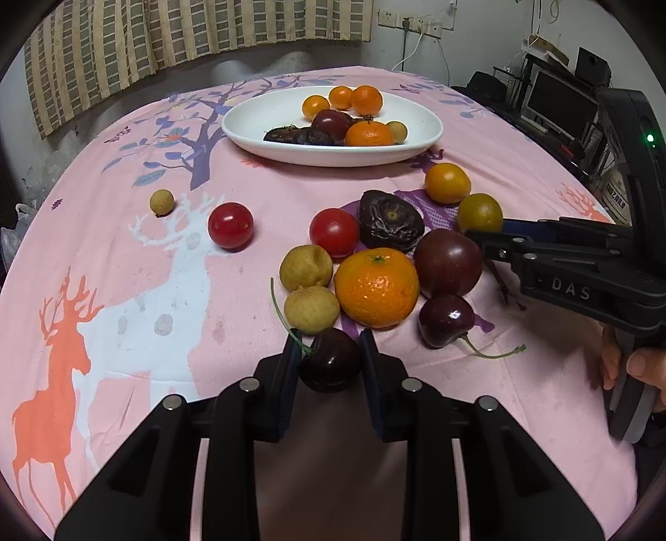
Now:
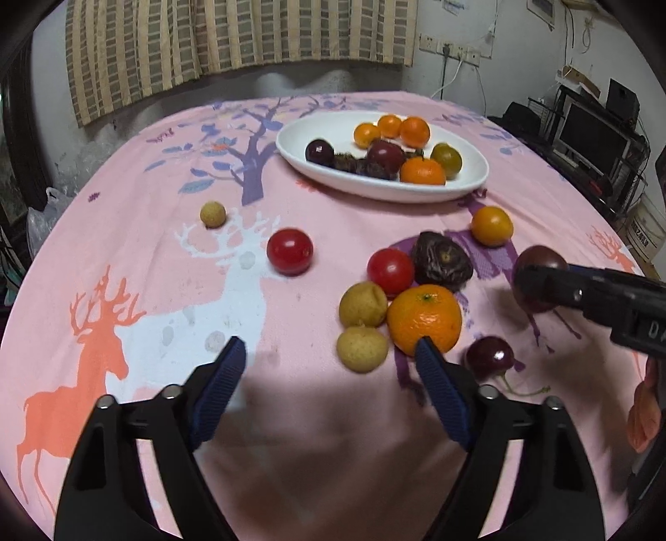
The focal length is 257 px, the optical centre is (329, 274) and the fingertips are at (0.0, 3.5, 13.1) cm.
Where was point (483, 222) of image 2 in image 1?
[435, 179]
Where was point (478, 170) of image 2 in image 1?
[431, 130]
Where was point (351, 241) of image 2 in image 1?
[295, 209]
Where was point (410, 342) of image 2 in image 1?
[358, 308]
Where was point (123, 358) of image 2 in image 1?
[86, 353]
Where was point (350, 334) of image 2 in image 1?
[288, 300]
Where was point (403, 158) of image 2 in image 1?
[349, 124]
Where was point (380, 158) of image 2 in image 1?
[324, 127]
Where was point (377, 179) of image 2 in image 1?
[319, 146]
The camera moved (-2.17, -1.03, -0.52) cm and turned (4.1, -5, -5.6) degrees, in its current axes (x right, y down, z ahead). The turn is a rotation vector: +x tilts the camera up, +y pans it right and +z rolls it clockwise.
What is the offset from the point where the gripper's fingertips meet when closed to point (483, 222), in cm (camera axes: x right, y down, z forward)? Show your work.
In image 1: (435, 179)
Lens distortion: too large to triangulate
Estimated depth ≈ 18.5 cm
Right of the camera ≈ 12.9 cm
Down from the camera ≈ -4.4 cm
Offset = (right, down, depth) − fingertips = (12.9, -4.4, 18.5) − (0.0, 3.5, 13.1) = (12.9, -7.9, 5.4) cm
Between the fingers? no
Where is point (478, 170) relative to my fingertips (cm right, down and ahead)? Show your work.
In image 1: (431, 130)
Lens distortion: too large to triangulate
Estimated depth ≈ 24.4 cm
Right of the camera ≈ 17.3 cm
Down from the camera ≈ -12.0 cm
Offset = (right, down, depth) − fingertips = (17.3, -12.0, 24.4) − (0.0, 3.5, 13.1) = (17.3, -15.5, 11.3) cm
Between the fingers? no
